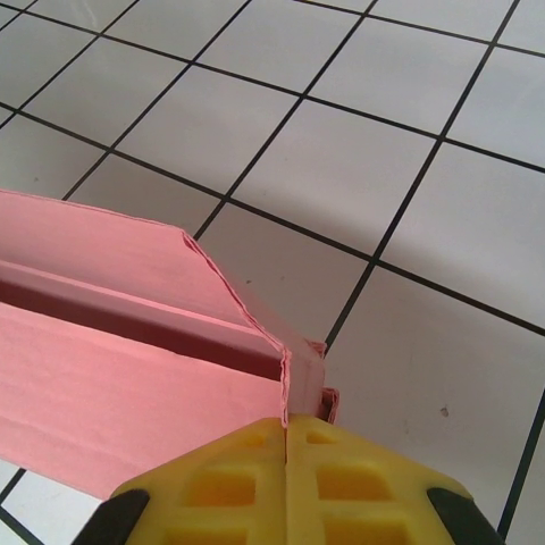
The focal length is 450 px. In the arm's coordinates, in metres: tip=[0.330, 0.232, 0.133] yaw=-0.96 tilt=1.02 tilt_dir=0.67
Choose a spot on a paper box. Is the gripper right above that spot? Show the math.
Paper box: at (83, 387)
Where the gripper would land: (313, 499)
Gap right in the image ≈ -0.059 m
Gap up in the image ≈ 0.020 m
Image right, in the arm's axes = (cos(yaw), sin(yaw)) = (cos(-0.96), sin(-0.96)) = (0.574, -0.819)
Image up, in the arm's axes = (-sin(yaw), cos(yaw)) = (0.819, 0.574)
Move = gap right · image right + gap up · image up = -0.059 · (0.574, -0.819) + 0.020 · (0.819, 0.574) = (-0.017, 0.060) m
New position = tip + move = (0.330, 0.232) + (-0.017, 0.060) = (0.313, 0.292) m
Distance to move = √((-0.017)² + 0.060²) = 0.062 m
Lined up (within 0.02 m)? 0.062 ≥ 0.02, so no
